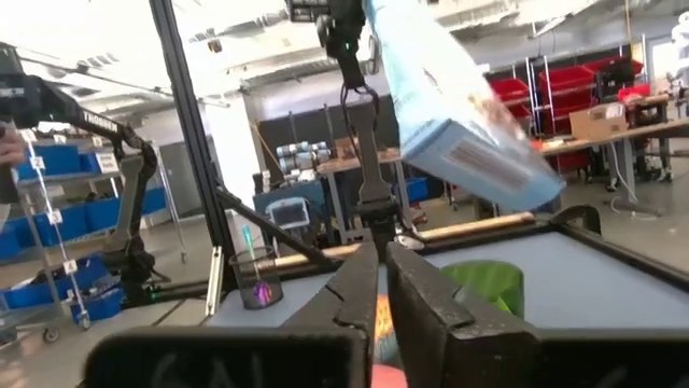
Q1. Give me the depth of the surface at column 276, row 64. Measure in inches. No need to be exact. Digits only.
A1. 196

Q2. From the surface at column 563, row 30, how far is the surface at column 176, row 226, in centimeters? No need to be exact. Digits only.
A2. 590

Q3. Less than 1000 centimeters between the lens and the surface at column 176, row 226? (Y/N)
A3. Y

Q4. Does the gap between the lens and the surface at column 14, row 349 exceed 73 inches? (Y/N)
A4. Y

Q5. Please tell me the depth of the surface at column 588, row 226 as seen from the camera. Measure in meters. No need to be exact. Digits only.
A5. 0.73

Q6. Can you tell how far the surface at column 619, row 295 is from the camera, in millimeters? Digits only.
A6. 458

